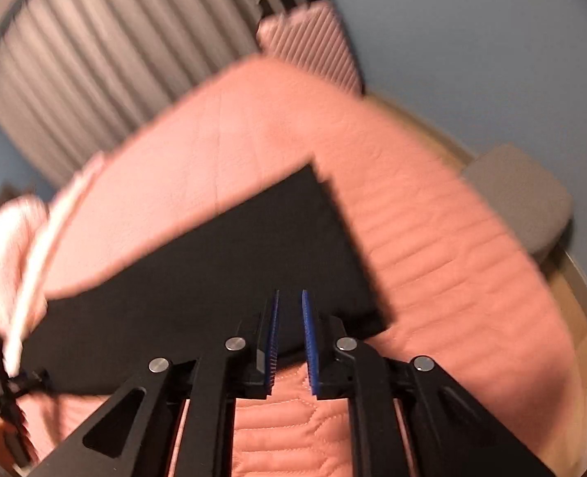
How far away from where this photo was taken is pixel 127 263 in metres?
0.31

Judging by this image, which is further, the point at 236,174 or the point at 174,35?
the point at 174,35

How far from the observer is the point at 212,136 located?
1.564ft

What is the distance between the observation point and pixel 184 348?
0.623 feet

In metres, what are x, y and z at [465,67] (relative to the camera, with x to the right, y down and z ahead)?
(0.555, -0.538, 0.532)

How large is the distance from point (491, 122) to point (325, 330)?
0.89 m

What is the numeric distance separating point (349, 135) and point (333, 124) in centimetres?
4.2

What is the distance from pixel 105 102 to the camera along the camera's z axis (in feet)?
4.28

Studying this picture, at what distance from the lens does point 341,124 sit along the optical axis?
1.020 ft

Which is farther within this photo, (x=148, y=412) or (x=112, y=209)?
(x=112, y=209)

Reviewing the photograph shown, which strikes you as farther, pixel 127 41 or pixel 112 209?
pixel 127 41

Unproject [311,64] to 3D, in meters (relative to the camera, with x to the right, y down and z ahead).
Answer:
(0.113, -1.021, 1.238)

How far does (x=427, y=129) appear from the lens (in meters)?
0.98

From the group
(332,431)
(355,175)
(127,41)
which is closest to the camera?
(332,431)

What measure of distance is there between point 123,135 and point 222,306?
6.626 feet

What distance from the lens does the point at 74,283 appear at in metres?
0.38

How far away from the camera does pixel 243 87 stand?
67.6 cm

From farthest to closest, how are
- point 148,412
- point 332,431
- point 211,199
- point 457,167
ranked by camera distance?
point 457,167, point 211,199, point 332,431, point 148,412

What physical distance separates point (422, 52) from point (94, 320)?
1.22m

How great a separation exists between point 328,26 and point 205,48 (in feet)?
2.76

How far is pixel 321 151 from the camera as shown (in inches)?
11.20

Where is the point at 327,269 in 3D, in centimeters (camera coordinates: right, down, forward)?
(2.6, 2.3, 19.0)

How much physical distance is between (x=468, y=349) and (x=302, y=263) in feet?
0.46
